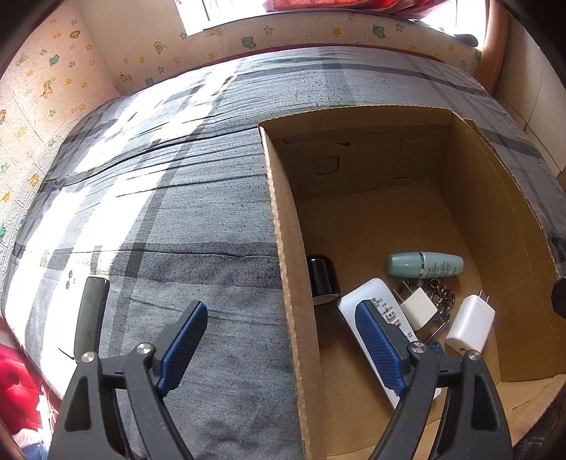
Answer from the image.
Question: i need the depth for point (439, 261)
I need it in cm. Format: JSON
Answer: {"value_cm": 16.8}

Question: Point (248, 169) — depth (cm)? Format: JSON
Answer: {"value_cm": 30.7}

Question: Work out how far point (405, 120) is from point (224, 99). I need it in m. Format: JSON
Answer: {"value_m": 0.474}

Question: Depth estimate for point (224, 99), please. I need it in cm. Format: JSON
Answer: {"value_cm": 46.1}

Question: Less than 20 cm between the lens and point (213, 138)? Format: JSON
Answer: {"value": false}

